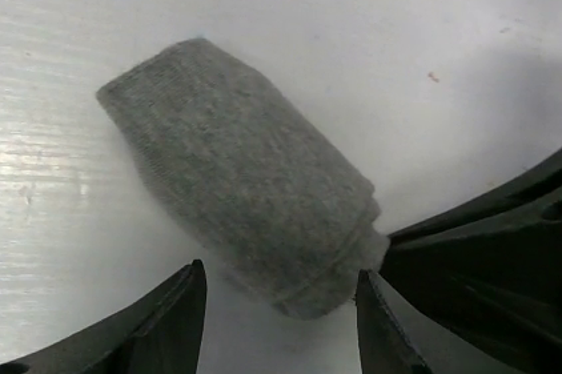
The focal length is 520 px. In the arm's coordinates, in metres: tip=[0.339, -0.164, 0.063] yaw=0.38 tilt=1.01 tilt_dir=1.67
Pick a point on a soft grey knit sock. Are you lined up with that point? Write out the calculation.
Soft grey knit sock: at (255, 181)
Where the gripper would land, going straight down: (267, 277)
Offset right in the picture ≈ -0.007 m
Offset up in the picture ≈ 0.029 m
Picture right, in the arm's axes = (cos(yaw), sin(yaw)) = (cos(0.38), sin(0.38)) = (0.929, 0.371)
Picture up, in the arm's axes = (-sin(yaw), cos(yaw)) = (-0.371, 0.929)
Move = offset right · picture right + offset up · picture up = -0.007 · (0.929, 0.371) + 0.029 · (-0.371, 0.929) = (-0.017, 0.024) m
Target = tip + move = (0.339, -0.164) + (-0.017, 0.024) = (0.322, -0.140) m
Distance to move = √((-0.017)² + 0.024²) = 0.029 m
Lined up (within 0.02 m)? 0.029 ≥ 0.02, so no
